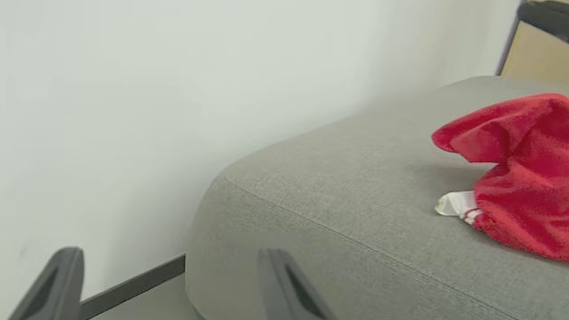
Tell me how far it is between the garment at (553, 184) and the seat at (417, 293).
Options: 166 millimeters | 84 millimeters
166 millimeters
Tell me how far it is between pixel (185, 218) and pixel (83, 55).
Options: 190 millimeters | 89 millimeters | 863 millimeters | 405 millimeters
405 millimeters
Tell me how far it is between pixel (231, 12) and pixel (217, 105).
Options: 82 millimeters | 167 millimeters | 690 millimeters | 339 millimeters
167 millimeters
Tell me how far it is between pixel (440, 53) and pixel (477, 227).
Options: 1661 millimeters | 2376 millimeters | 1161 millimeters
1161 millimeters
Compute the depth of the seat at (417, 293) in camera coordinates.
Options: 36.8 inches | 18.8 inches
18.8 inches
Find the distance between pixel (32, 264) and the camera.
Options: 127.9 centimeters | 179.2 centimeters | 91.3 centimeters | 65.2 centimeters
65.2 centimeters
